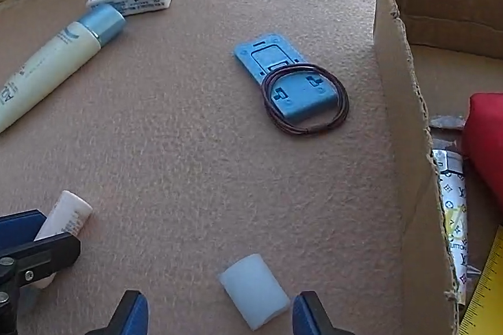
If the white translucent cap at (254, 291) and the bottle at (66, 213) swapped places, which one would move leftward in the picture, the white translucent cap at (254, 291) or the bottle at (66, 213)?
The white translucent cap

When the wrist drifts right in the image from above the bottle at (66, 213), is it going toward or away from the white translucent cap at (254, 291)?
Toward

